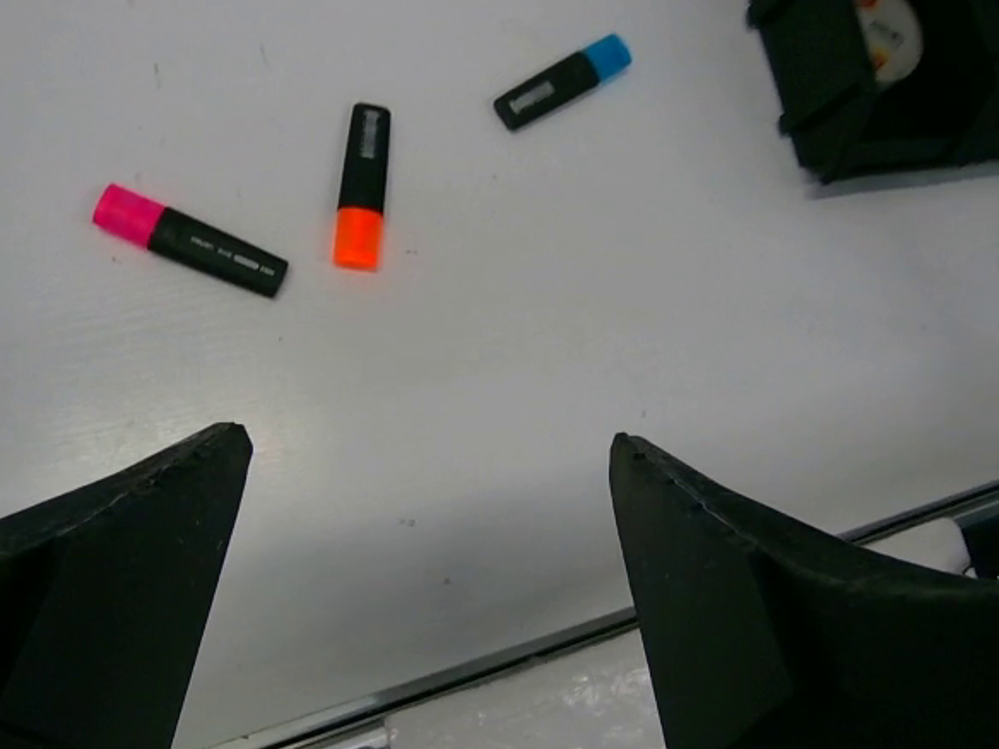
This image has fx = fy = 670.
(1) How far laterally do the gripper fingers have to travel to be aligned with the metal rail seen at <589, 636>? No need to be exact. Spell it out.
Solution: three inches right
(2) how far is the metal rail seen at <589, 636> in front of gripper along the direction its pointing
No need to be exact. Spell it out.
Solution: two inches
